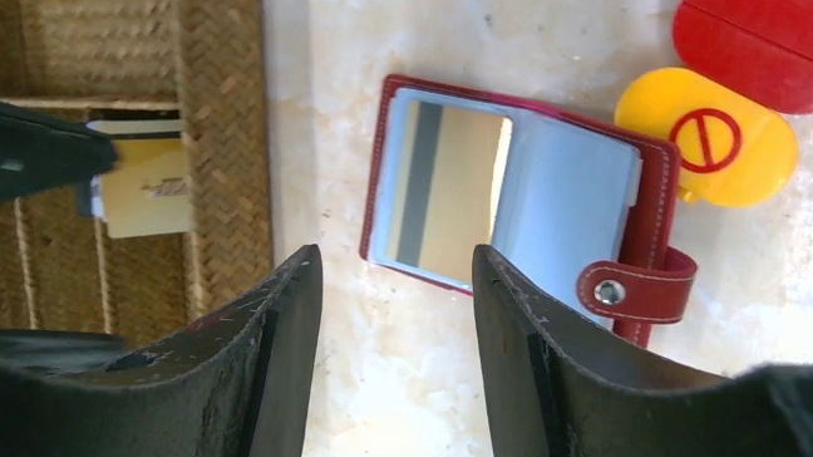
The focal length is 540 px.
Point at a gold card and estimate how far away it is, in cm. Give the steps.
Pixel: (147, 209)
Edges: (137, 121), (147, 235)
Span in the image = sqrt((147 - 137)^2 + (235 - 121)^2) = 114 px
Real span: about 6.4 cm
Distance = focal length * real span / span in the image = 540 * 6.4 / 114 = 30.3 cm
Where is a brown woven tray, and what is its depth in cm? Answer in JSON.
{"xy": [95, 5], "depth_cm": 38.2}
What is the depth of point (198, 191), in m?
0.284
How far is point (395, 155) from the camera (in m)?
0.279
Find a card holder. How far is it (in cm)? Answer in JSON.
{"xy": [642, 296], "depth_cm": 18.8}
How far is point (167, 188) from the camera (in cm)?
30.6
